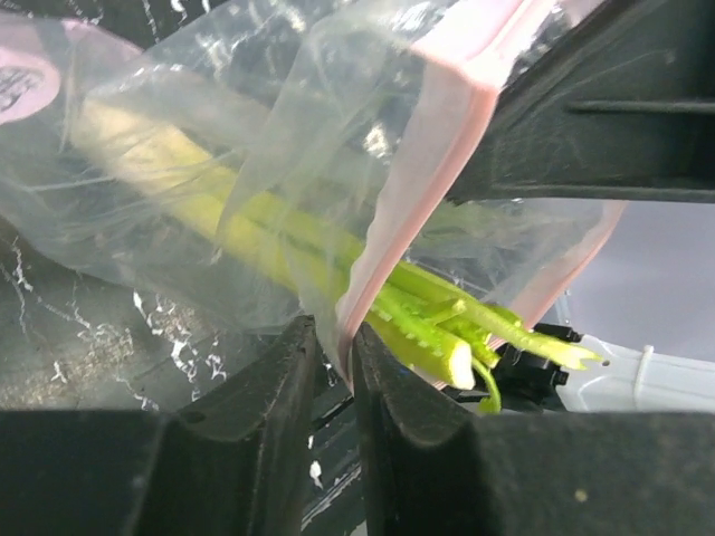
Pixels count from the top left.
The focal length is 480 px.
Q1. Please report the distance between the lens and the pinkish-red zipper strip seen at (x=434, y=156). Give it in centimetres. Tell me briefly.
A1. Around 10.5 cm.

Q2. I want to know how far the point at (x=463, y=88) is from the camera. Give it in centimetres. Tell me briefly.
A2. 9.4 cm.

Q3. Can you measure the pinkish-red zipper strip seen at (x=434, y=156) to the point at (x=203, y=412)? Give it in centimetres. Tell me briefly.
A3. Straight line: 6.9 cm.

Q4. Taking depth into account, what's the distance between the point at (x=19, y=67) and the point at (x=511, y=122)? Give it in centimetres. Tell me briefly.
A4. It's about 31.1 cm.

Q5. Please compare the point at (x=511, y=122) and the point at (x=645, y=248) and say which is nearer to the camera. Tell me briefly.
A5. Should be the point at (x=511, y=122).

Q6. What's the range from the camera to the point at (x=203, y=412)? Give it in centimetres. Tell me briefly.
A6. Close to 7.5 cm.

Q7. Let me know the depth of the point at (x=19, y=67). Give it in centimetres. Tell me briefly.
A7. Approximately 28.9 cm.

